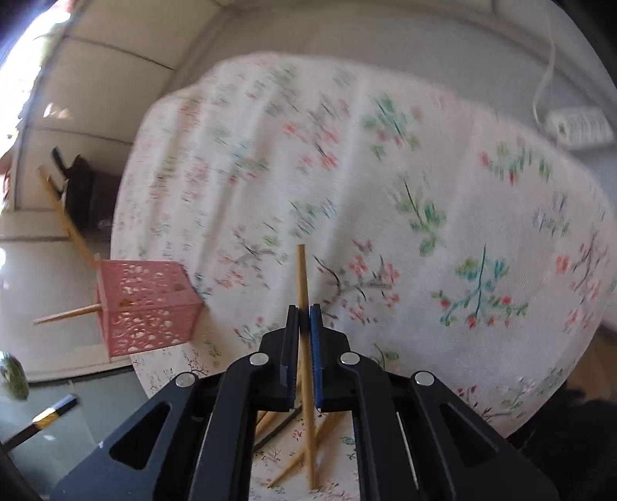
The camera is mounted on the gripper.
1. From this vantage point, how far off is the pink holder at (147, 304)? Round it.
17 cm or so.
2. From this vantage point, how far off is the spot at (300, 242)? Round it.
16 cm or so.
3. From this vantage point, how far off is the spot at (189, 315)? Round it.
21 cm or so.
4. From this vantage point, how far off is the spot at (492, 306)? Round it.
9 cm or so.
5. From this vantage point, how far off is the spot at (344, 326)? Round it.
14 cm or so.
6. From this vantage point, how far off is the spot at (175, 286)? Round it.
21 cm or so.
